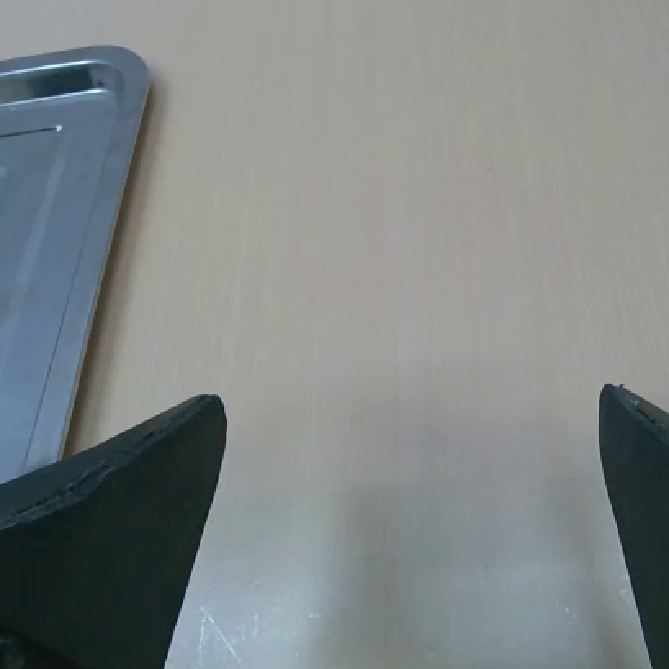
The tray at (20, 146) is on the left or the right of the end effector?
left
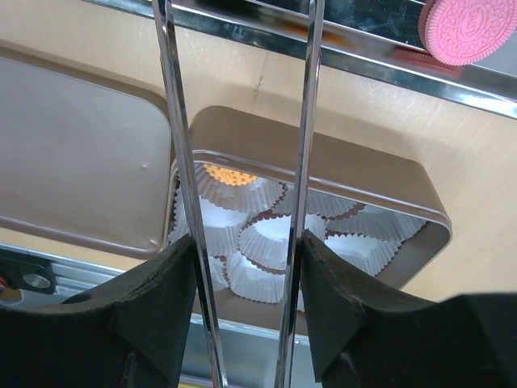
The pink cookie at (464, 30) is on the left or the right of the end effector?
right
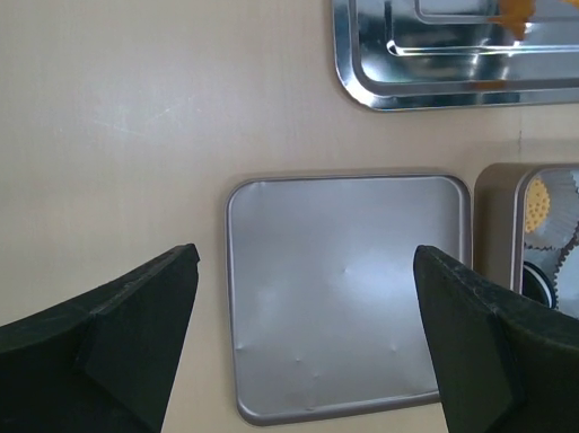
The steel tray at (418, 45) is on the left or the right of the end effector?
right
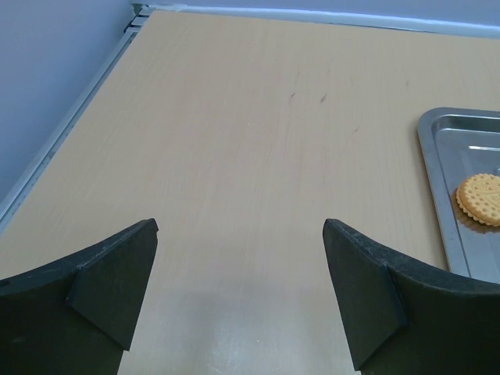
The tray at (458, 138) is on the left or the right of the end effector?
right
